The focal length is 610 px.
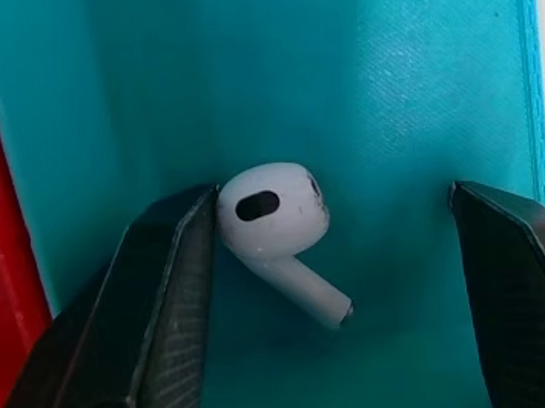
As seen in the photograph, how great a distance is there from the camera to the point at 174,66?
0.317 feet

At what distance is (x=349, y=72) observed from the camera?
97 mm

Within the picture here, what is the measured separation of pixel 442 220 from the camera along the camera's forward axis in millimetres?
104

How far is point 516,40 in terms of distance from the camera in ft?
0.313

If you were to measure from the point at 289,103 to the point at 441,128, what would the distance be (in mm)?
26

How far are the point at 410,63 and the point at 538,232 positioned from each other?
37 mm

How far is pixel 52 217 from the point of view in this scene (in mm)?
81

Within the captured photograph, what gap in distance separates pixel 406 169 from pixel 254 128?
0.026 m

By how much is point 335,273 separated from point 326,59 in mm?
37

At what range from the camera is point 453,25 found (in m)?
0.094

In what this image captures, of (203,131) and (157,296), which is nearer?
(157,296)

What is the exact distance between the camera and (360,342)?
10.9cm

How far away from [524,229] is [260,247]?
0.040m

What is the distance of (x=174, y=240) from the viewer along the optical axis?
0.074m

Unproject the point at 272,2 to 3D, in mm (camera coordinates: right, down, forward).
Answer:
(0, -32, 94)

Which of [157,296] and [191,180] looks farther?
[191,180]

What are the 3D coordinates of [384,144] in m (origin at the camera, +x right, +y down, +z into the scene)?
(0.019, -0.010, 0.100)

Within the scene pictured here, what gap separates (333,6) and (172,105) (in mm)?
30

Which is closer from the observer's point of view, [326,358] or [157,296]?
[157,296]

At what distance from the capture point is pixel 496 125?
10.0 cm

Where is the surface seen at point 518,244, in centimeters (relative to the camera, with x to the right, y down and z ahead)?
(3.0, 0.5, 7.4)
